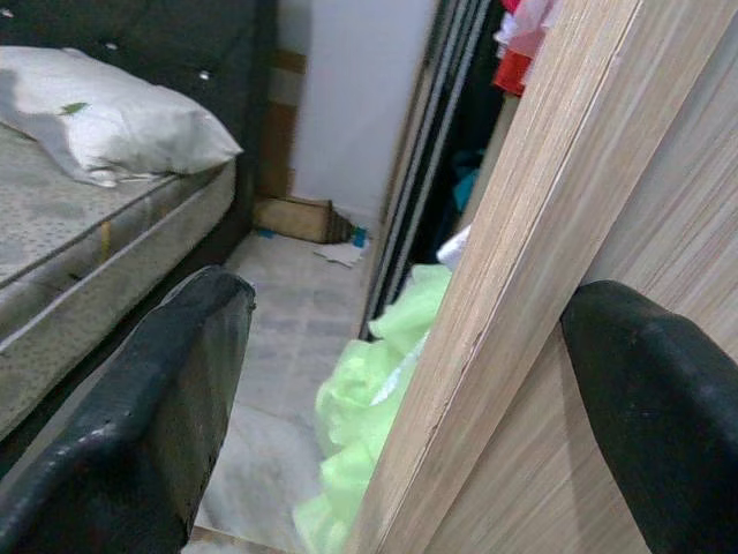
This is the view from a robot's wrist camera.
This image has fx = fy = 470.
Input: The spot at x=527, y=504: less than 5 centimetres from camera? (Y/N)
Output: N.
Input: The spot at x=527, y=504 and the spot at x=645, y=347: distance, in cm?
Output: Estimated: 7 centimetres.
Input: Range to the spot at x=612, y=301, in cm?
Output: Close to 8 centimetres.
